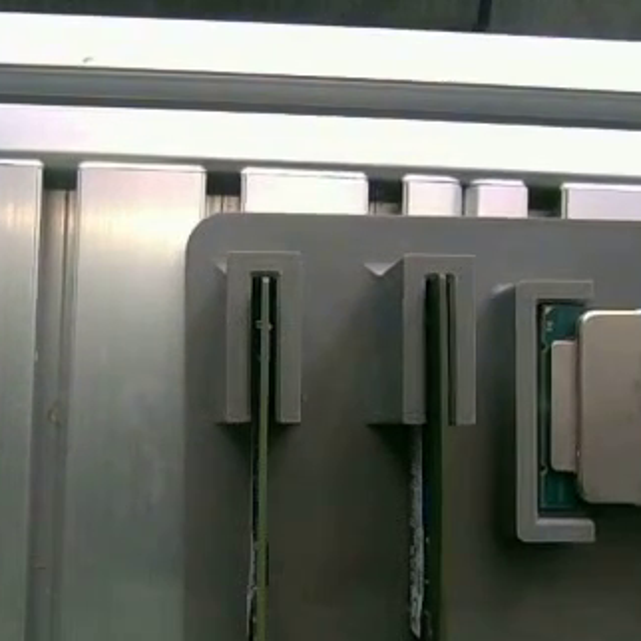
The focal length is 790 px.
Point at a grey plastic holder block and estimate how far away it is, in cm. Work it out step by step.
Position in the image: (405, 283)
Edges: (426, 255), (426, 423)
Size in pixels = 423 - 255 = 168 px
Real size ≈ 3.5 cm
Depth = focal length * real size / size in pixels = 790 * 3.5 / 168 = 16.5 cm
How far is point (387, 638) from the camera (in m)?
0.18
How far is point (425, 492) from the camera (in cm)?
16.7
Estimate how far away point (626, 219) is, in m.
0.19
